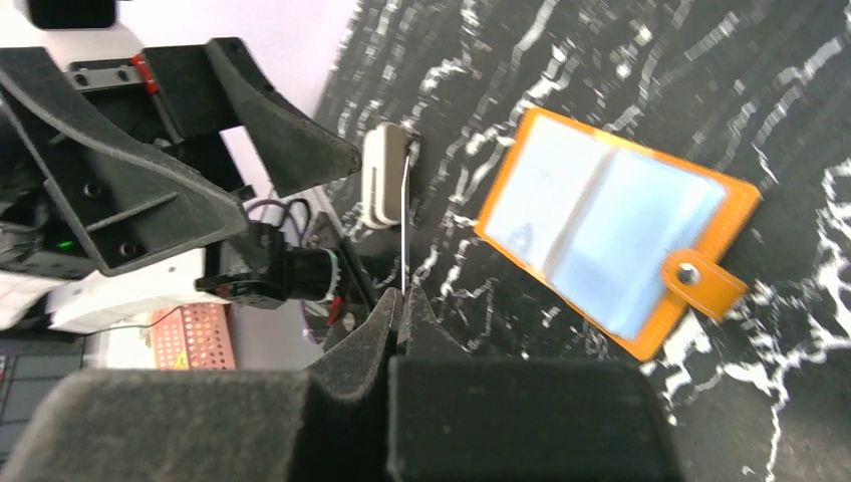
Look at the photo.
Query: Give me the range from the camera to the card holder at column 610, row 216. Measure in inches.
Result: 10.0 inches.
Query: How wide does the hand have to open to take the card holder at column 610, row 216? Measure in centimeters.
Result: Looks like 10.4 centimeters.
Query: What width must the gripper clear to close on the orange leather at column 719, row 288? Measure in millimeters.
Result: I'd put it at 22 millimeters.
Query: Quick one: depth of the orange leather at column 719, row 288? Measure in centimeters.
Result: 19.9 centimeters from the camera.
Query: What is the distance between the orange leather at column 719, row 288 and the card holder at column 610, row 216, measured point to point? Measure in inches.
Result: That's roughly 2.8 inches.
